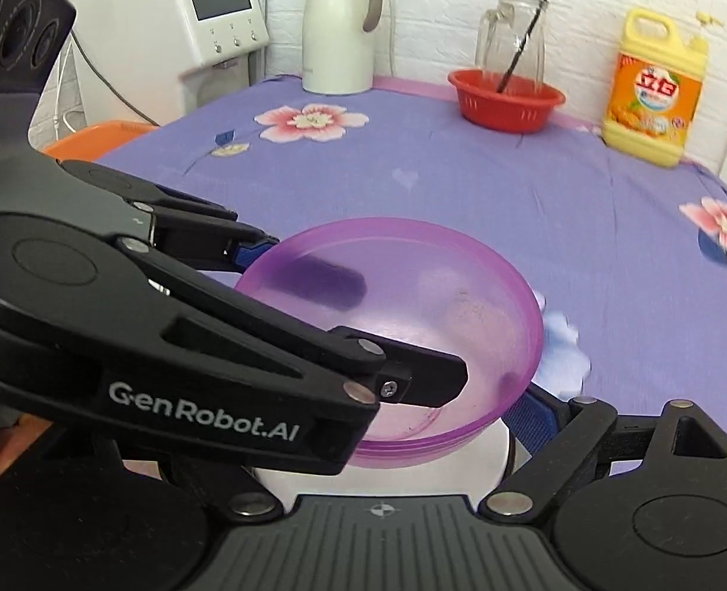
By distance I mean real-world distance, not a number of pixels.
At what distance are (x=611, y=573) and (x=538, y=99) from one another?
23.49 inches

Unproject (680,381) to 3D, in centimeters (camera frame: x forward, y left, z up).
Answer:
(24.0, -21.6, -6.3)

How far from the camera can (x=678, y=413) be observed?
7.7 cm

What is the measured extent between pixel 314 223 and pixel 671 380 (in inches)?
12.12

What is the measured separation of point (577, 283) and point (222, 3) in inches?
29.52

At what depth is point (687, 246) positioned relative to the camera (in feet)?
1.181

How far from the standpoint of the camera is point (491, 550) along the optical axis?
4.8cm

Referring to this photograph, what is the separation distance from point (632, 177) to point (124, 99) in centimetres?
93.2

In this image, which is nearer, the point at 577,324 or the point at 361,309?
the point at 361,309

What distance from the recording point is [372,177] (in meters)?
0.441

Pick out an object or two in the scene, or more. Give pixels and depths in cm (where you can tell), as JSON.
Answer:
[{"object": "yellow detergent bottle", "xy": [655, 98], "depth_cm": 47.6}, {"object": "red basket", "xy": [505, 106], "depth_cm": 52.8}, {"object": "purple bowl", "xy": [443, 298], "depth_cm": 15.2}, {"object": "white thermos", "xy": [340, 39], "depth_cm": 61.7}, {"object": "water dispenser", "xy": [178, 21]}]

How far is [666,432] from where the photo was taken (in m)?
0.071

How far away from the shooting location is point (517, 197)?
420 millimetres

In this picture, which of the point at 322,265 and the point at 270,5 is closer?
the point at 322,265

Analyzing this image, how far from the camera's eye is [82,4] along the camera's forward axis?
63.2 cm

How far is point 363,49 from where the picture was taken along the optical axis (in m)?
0.642

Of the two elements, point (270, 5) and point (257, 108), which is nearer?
point (257, 108)

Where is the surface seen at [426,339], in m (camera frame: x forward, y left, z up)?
(0.156, -0.022, -0.016)
